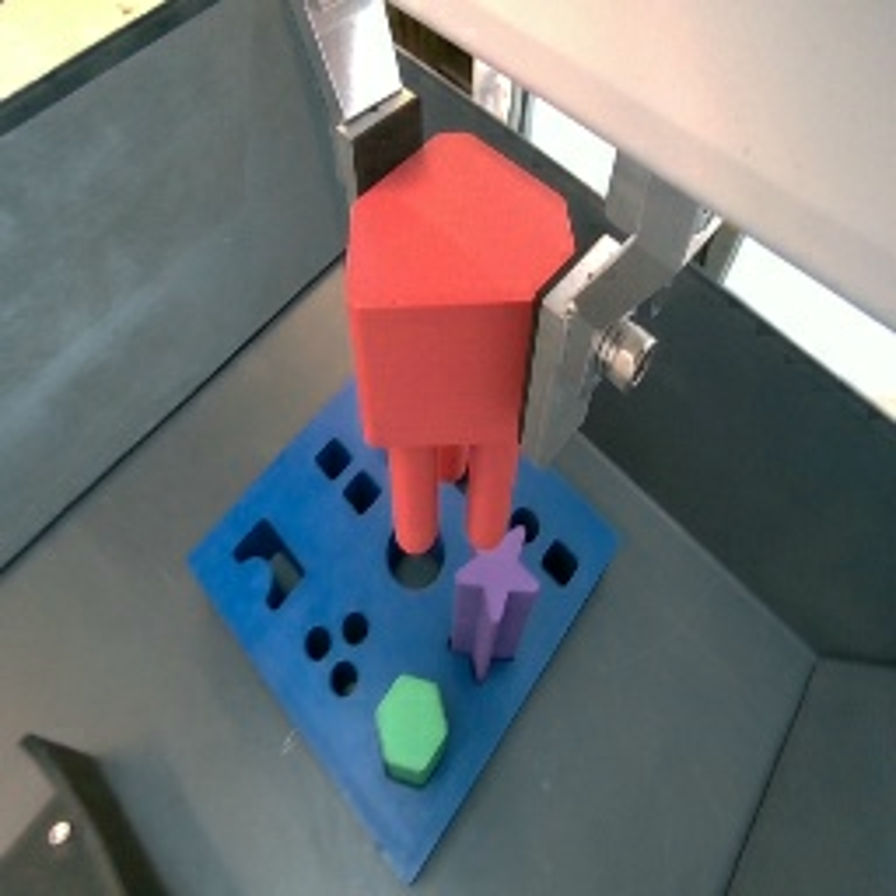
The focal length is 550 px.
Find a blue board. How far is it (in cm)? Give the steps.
Pixel: (306, 572)
Endpoints: (226, 519), (520, 702)
Size in pixels = sqrt((520 - 226)^2 + (702 - 519)^2) = 346 px
True size: about 23.5 cm
Distance from the camera = focal length * true size / size in pixels = 550 * 23.5 / 346 = 37.4 cm
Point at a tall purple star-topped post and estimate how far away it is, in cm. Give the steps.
Pixel: (495, 596)
Endpoints: (458, 602), (531, 607)
Size in pixels = sqrt((531 - 458)^2 + (607 - 602)^2) = 73 px
True size: about 4.1 cm
Distance from the camera = focal length * true size / size in pixels = 550 * 4.1 / 73 = 30.9 cm
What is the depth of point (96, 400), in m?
0.468
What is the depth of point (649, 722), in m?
0.402
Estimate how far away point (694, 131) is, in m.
0.068
